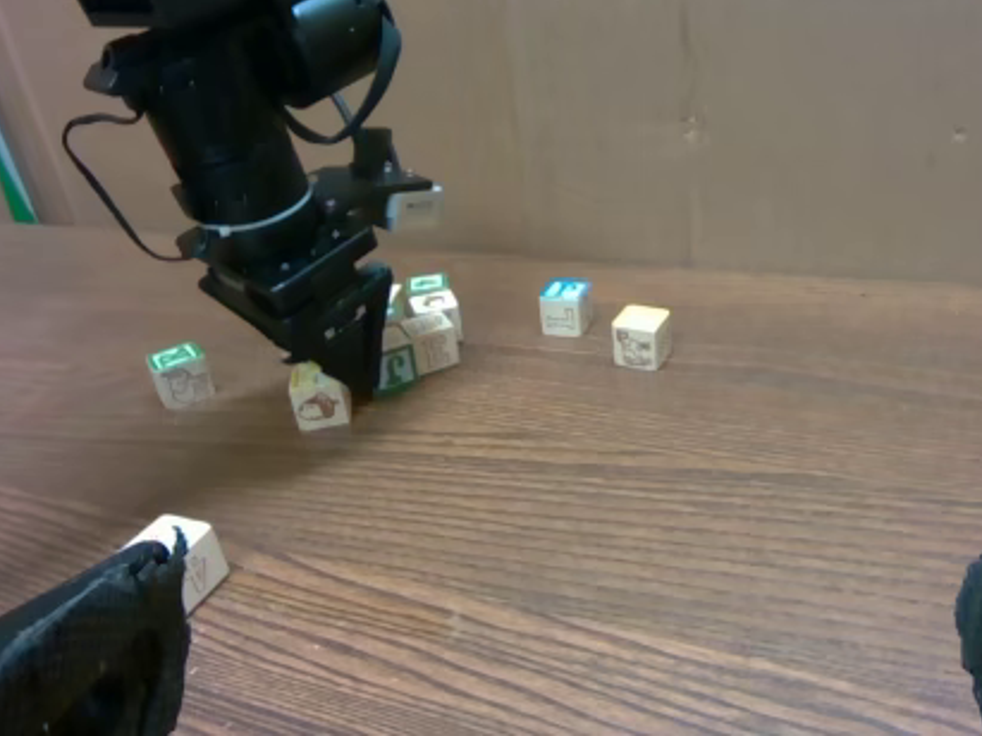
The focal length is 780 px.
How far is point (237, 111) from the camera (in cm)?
35.4
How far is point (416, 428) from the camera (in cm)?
46.1
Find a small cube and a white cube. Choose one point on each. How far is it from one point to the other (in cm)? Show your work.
Small cube: at (641, 326), depth ≈ 49.2 cm
White cube: at (318, 393), depth ≈ 46.0 cm
Offset across the image ≈ 19.7 cm
Depth offset = 49.2 - 46.0 = 3.2 cm
Total distance = √(offset across the image² + depth offset²) = √(19.7² + 3.2²) = 20.0 cm
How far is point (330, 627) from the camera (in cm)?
32.9
